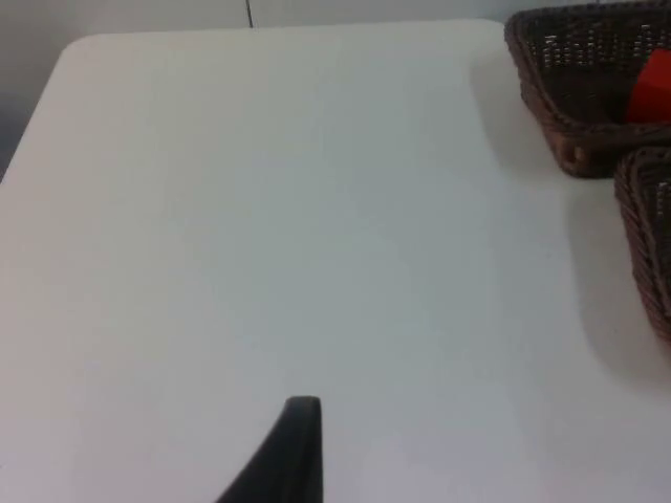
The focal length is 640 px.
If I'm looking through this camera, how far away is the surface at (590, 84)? 625 mm
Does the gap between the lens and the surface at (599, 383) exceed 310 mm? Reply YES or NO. YES
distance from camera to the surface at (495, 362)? 449 mm
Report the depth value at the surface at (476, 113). 626 mm
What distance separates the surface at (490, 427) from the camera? 418 mm
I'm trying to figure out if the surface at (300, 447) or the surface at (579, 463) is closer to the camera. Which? the surface at (300, 447)
